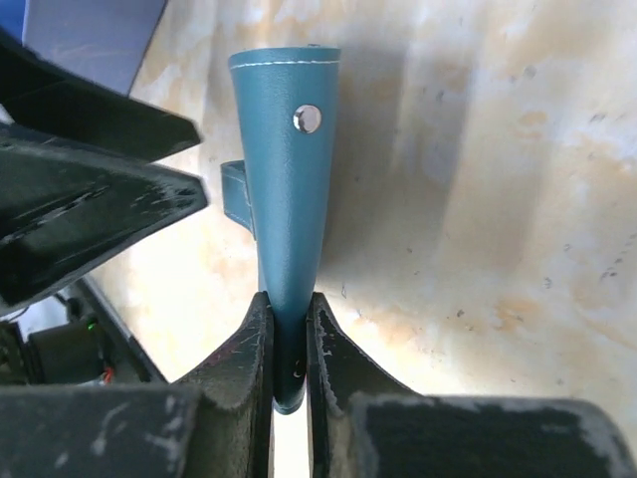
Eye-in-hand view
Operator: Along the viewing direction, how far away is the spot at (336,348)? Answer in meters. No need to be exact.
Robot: From the viewpoint of this photo, the spot at (336,348) is 0.09 meters away.
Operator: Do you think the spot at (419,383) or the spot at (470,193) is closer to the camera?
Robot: Depth-wise, of the spot at (419,383) and the spot at (470,193), the nearer is the spot at (470,193).
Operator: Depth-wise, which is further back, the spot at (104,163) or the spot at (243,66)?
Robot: Between the spot at (104,163) and the spot at (243,66), the more distant from the lens is the spot at (104,163).
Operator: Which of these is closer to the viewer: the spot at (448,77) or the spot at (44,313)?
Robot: In the comparison between the spot at (448,77) and the spot at (44,313), the closer to the camera is the spot at (448,77).
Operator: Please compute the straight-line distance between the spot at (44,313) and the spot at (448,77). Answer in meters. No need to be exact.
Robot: The estimated distance from the spot at (448,77) to the spot at (44,313) is 0.61 meters.
